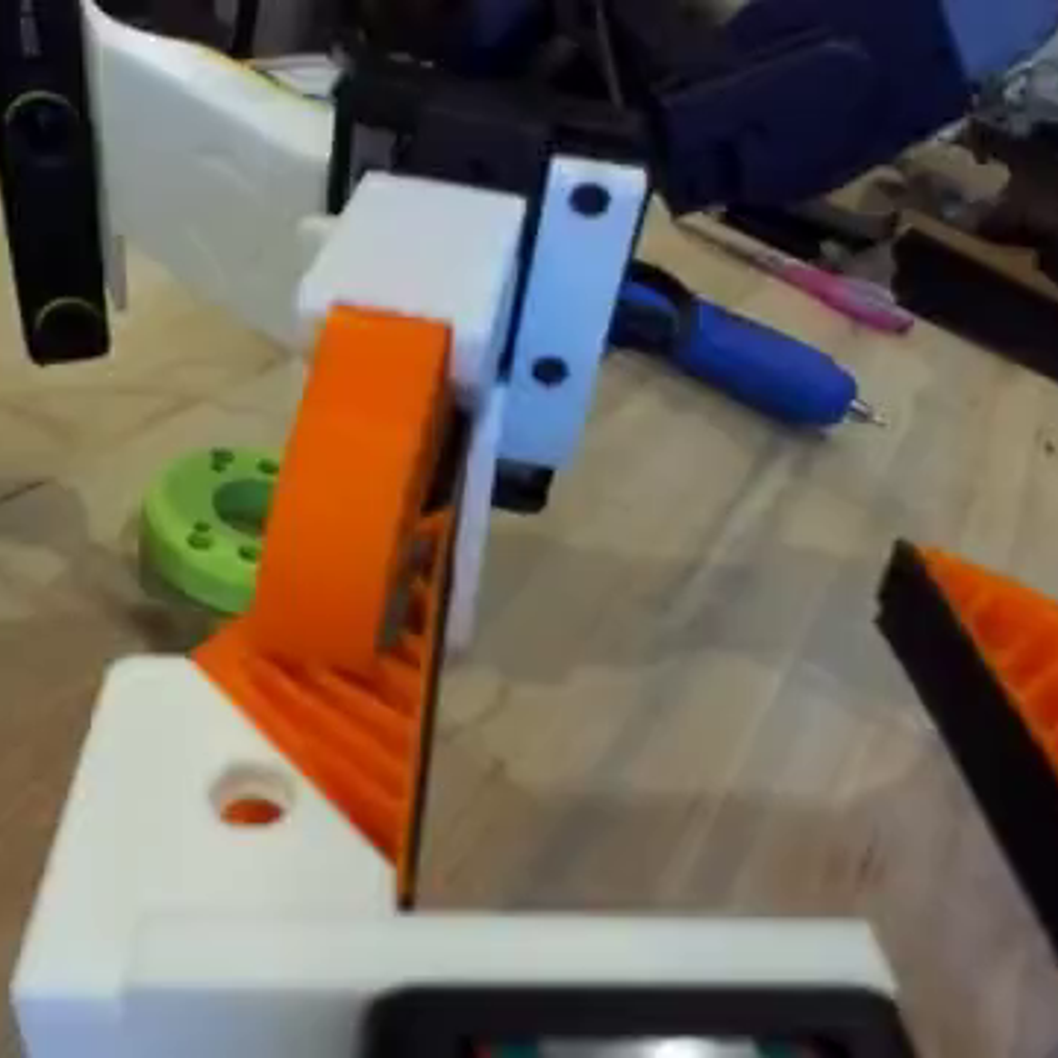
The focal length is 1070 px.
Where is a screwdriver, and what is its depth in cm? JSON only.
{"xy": [727, 351], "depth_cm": 64.7}
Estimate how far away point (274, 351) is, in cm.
55.8
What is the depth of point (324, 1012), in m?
0.083
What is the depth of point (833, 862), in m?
0.383
